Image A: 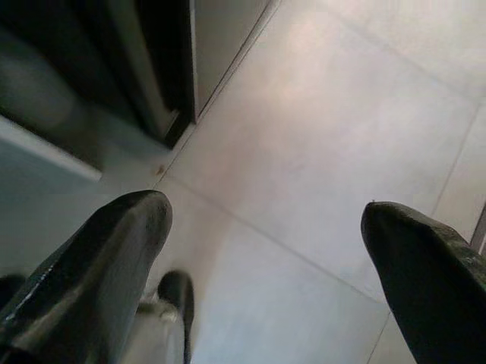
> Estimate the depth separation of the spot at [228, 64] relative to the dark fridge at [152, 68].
About 28.1 centimetres
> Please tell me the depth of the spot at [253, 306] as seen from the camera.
About 62.2 centimetres
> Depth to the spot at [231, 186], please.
About 65.2 centimetres
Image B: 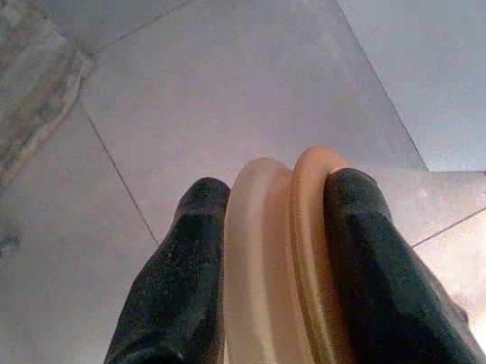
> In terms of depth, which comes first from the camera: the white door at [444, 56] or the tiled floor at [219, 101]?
The white door
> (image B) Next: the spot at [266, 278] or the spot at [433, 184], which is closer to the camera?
The spot at [266, 278]
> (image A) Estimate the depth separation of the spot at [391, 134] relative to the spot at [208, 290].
About 10.2 centimetres
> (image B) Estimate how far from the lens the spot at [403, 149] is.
About 64.5 centimetres
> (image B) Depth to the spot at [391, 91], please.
About 65.6 centimetres
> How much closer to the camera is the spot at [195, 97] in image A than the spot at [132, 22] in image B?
12.2 centimetres
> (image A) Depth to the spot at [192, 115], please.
About 63.7 centimetres
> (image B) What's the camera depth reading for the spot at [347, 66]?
About 66.0 centimetres
